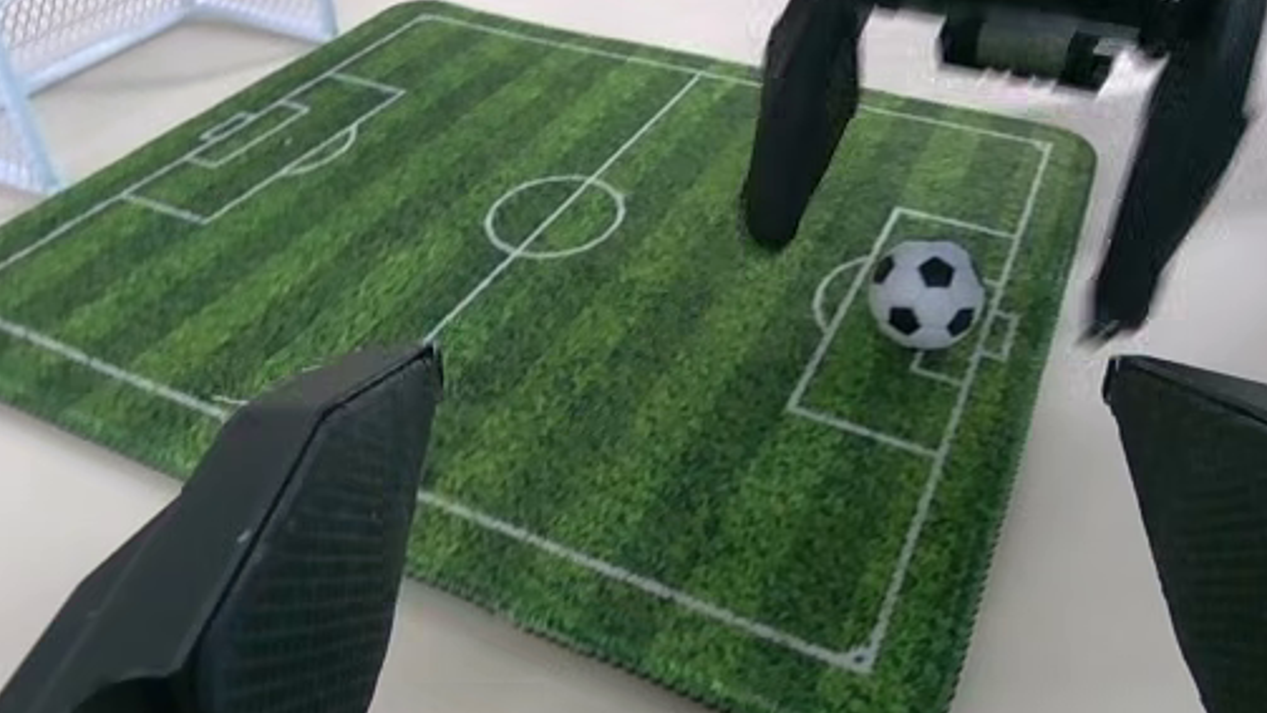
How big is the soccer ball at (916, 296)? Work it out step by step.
True size ~ 2.3 cm
Edges: (867, 296), (986, 296)
Size in the image = 986 - 867 = 119 px
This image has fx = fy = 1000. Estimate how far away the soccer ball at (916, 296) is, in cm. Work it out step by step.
Distance from the camera = focal length * true size / size in the image = 1000 * 2.3 / 119 = 19.3 cm
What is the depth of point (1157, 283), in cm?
14.9
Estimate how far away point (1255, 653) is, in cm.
7.7
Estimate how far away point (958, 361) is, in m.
0.199
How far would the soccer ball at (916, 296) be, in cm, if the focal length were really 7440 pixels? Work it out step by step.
Distance from the camera = focal length * true size / size in the image = 7440 * 2.3 / 119 = 143.8 cm
